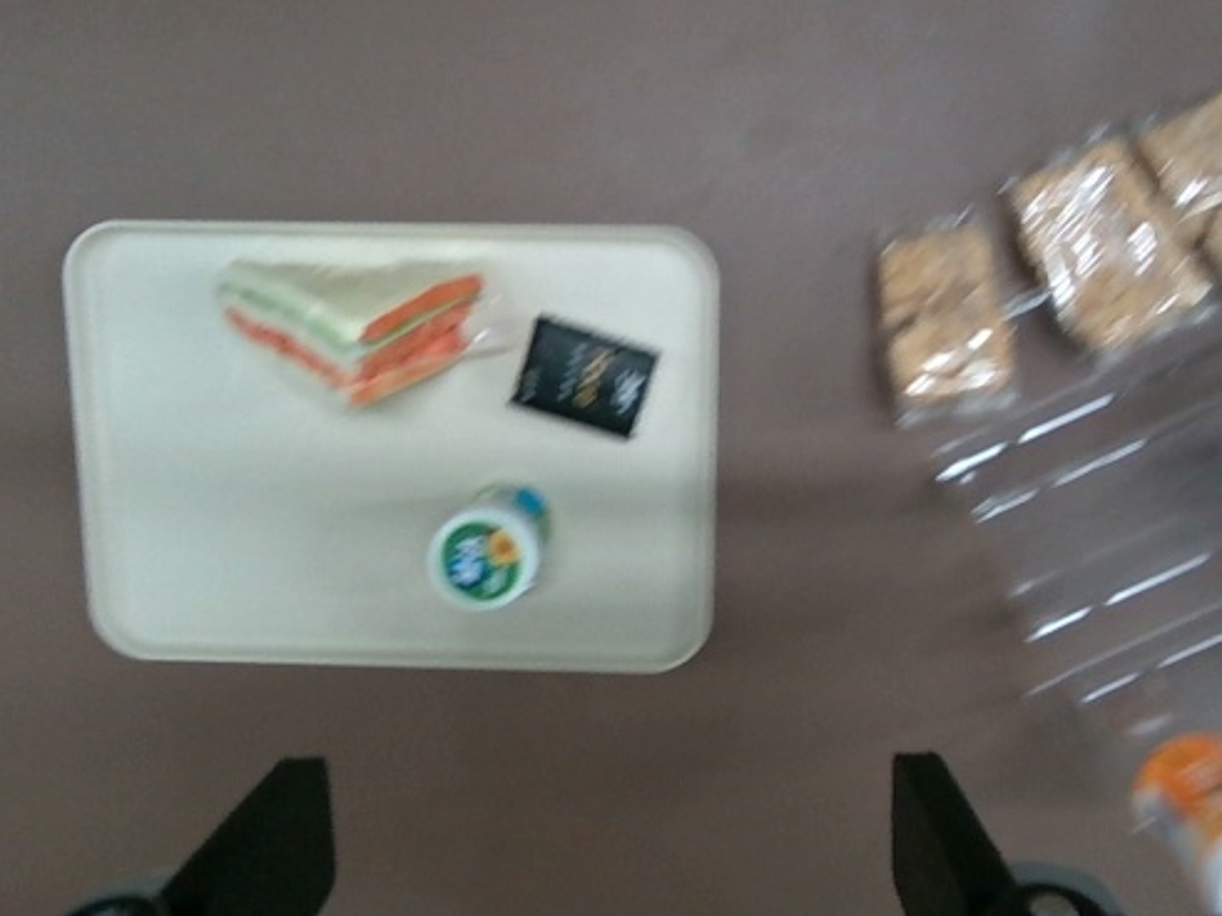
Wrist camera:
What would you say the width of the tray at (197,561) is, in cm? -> about 26.9 centimetres
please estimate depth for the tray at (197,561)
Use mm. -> about 588 millimetres
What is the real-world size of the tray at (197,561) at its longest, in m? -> about 0.387 metres
